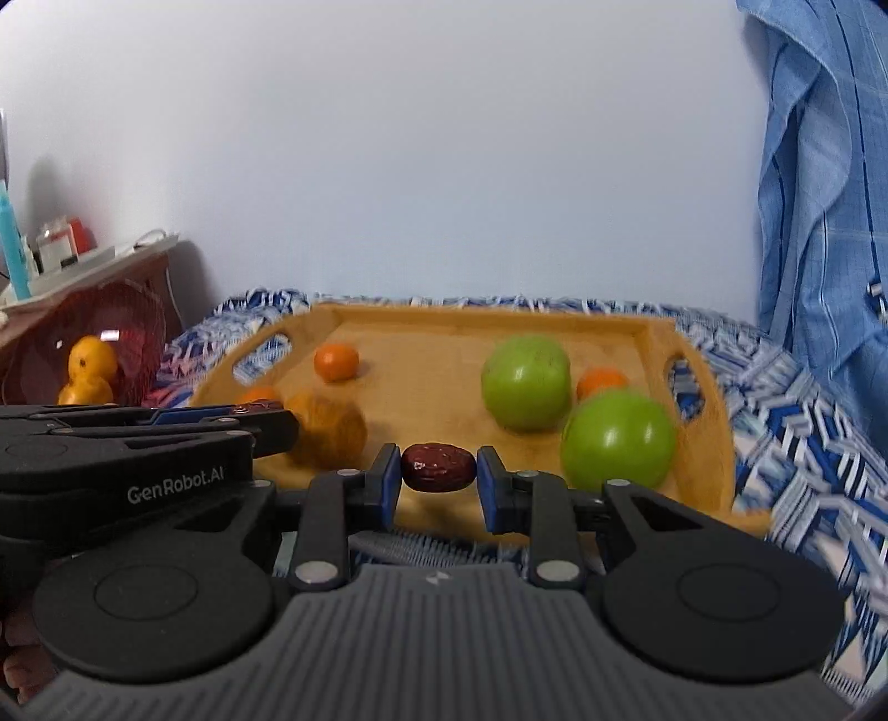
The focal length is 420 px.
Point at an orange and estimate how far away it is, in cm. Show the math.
Pixel: (337, 361)
Endpoints: (313, 362), (359, 362)
Size in pixels = 359 − 313 = 46 px
Real size ≈ 3.7 cm
Distance = focal length × real size ÷ size in pixels = 420 × 3.7 ÷ 46 = 33.8 cm
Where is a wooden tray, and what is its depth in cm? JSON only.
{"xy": [417, 386], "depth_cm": 31.0}
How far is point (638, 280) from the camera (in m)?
0.534
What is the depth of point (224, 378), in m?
0.294
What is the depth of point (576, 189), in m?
0.496
